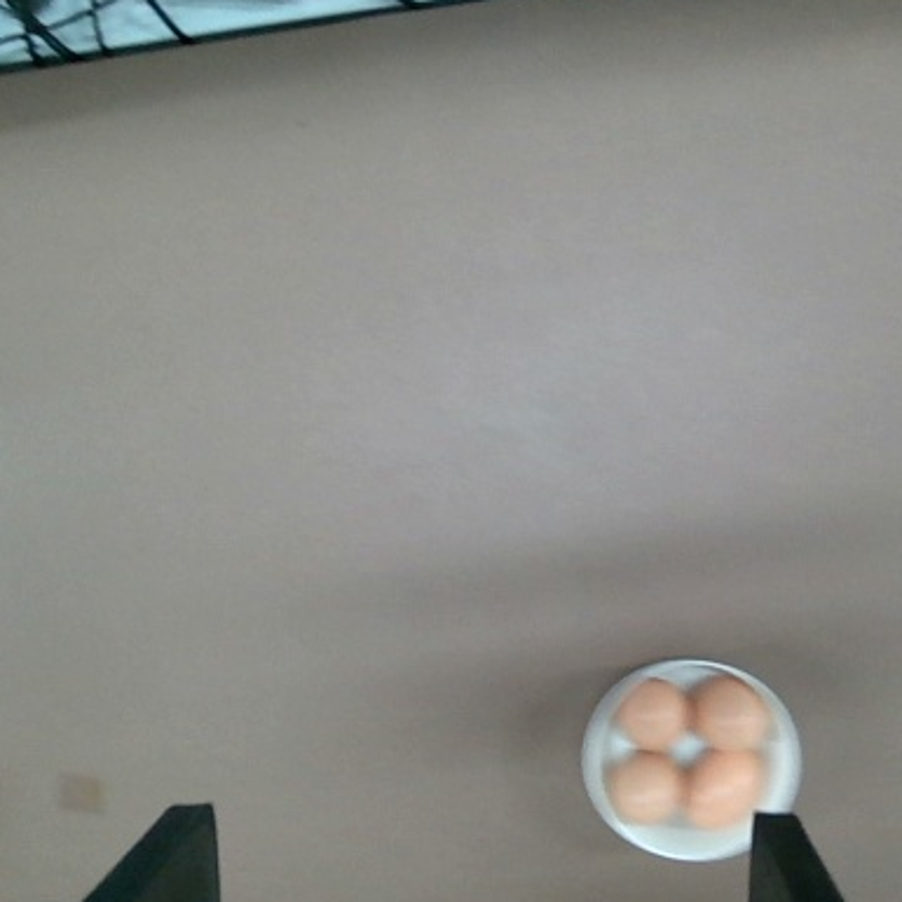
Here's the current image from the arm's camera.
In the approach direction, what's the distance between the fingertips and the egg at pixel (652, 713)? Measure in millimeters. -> Roughly 344 mm.
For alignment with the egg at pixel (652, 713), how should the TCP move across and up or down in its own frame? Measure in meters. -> 0.071 m to the right, 0.102 m down.
